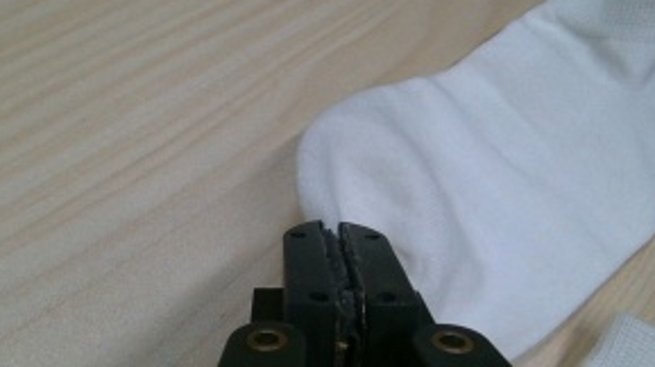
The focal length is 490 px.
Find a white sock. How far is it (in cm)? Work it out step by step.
Pixel: (517, 161)
Edges: (479, 49), (599, 283)
Size in pixels = √((599 − 479)² + (283 − 49)²) = 263 px
Physical size ≈ 8.7 cm
Distance = focal length × physical size ÷ size in pixels = 490 × 8.7 ÷ 263 = 16.2 cm
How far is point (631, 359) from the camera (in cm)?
11.9
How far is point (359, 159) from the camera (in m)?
0.13
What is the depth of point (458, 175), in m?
0.14
